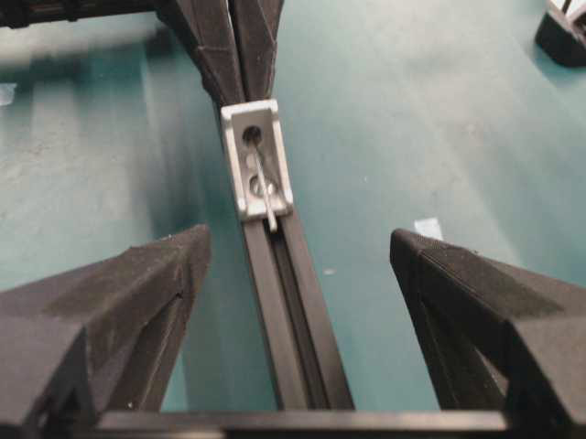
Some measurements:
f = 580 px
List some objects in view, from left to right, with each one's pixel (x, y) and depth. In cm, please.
1. silver metal bracket: [252, 132]; 19.9 cm
2. thin metal pin: [272, 220]; 19.4 cm
3. black plastic part: [307, 364]; 16.8 cm
4. black plastic part: [563, 47]; 30.8 cm

